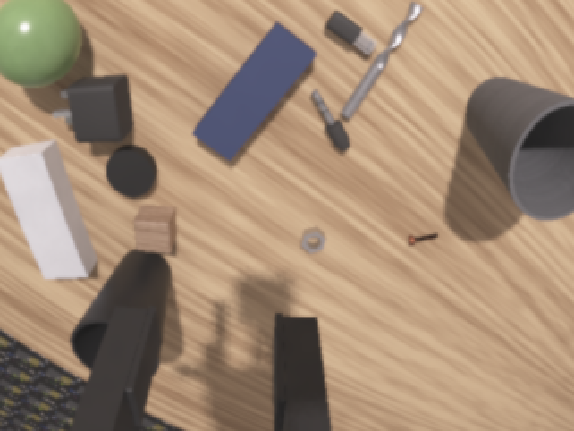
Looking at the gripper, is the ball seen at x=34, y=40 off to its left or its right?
Left, as far as I can tell.
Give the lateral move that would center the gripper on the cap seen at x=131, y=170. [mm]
About 93 mm to the left.
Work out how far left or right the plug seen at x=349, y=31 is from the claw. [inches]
My estimate is 2.9 in to the right.
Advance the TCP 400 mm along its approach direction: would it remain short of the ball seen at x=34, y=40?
no
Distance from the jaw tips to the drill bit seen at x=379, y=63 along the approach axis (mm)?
About 233 mm along the axis.
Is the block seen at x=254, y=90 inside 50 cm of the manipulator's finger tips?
yes
